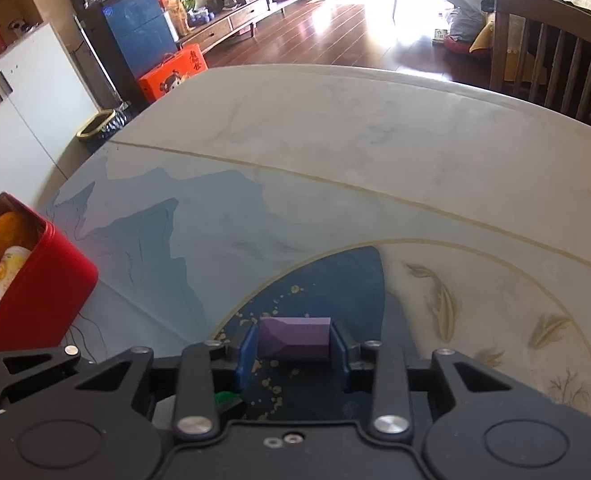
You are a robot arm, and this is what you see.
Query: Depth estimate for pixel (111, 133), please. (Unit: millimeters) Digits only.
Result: 1567
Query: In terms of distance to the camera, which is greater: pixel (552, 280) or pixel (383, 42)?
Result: pixel (383, 42)
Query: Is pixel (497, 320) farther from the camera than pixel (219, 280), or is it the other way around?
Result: pixel (219, 280)
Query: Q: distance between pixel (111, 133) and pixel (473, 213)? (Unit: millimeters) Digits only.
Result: 1859
